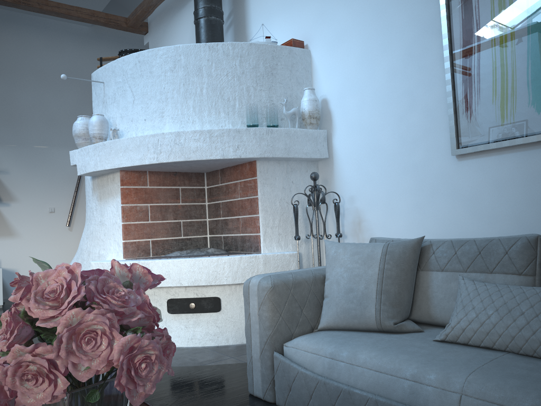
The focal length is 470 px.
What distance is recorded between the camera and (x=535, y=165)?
98.4 inches

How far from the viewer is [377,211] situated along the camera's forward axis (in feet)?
11.0

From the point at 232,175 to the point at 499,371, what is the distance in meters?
2.66

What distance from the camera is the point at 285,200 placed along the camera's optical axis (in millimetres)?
3660

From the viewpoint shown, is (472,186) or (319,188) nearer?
(472,186)

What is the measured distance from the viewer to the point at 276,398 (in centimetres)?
223

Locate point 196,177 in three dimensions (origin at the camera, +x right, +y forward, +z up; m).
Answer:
(-0.65, 4.15, 0.22)

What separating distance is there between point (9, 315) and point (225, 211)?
3.39 metres

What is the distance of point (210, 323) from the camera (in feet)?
11.5

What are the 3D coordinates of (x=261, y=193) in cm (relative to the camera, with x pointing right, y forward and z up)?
(-7, 359, 7)

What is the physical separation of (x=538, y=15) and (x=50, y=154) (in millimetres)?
6638

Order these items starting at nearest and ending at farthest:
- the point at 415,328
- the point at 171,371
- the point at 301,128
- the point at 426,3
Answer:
the point at 171,371 < the point at 415,328 < the point at 426,3 < the point at 301,128

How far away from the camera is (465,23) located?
2.77 meters

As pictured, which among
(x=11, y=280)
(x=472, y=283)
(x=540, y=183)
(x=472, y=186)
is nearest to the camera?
(x=472, y=283)

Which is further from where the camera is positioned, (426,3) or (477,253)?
(426,3)

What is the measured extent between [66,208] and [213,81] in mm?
4577

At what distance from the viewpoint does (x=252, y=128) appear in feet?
11.4

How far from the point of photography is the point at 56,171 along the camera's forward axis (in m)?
7.13

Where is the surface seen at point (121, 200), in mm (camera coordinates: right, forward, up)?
(-1184, 3729, 23)

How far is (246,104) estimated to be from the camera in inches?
138

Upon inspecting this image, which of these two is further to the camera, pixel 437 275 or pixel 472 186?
pixel 472 186

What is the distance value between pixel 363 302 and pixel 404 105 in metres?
1.56

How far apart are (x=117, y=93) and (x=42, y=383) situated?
3.67 m
